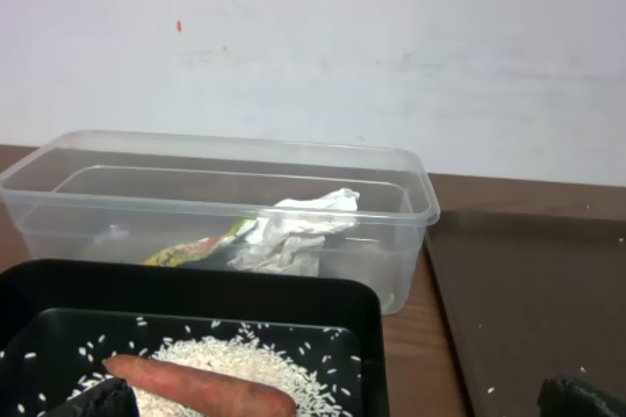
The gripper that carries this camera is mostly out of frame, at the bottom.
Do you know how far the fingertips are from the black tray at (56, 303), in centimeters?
It's 32.3 cm.
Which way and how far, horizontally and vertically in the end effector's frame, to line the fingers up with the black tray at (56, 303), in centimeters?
Shift 21.5 cm left and 11.7 cm down.
